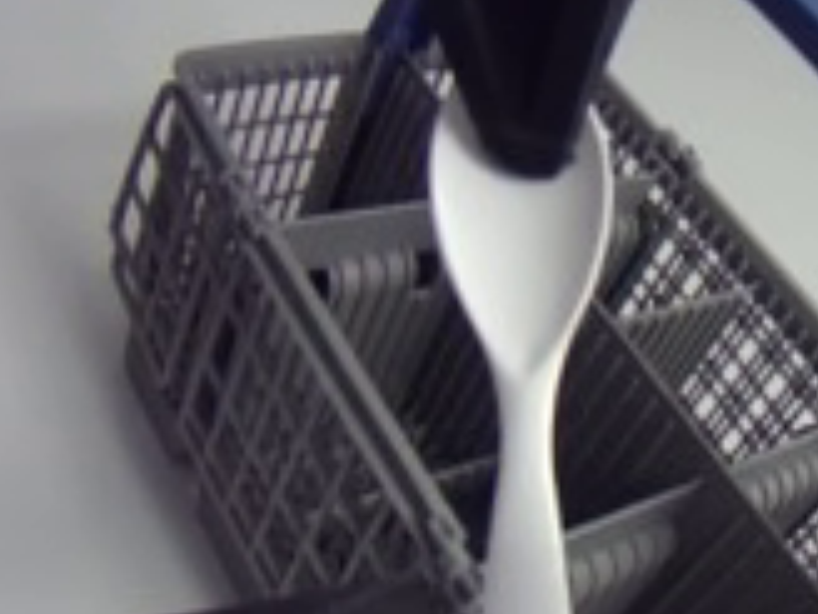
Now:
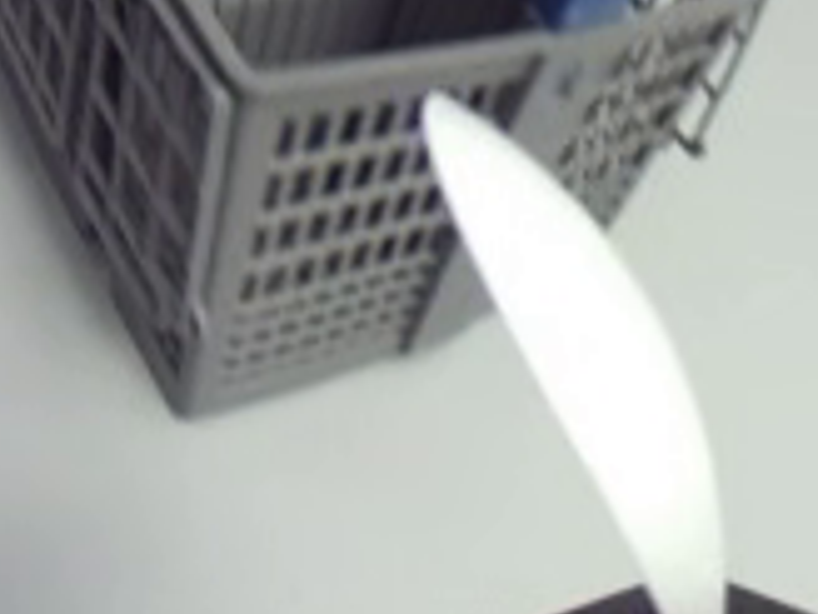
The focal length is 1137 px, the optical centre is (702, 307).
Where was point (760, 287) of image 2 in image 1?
out of view
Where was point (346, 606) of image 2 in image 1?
out of view
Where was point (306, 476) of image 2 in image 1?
out of view
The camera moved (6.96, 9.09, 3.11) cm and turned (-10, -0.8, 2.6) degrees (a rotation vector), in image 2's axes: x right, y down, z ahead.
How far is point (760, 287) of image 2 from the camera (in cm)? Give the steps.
In image 1: out of view, so can't triangulate
Depth by eye ≈ 38.2 cm
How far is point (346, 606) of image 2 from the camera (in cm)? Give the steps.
In image 1: out of view, so can't triangulate
Depth by eye ≈ 24.9 cm
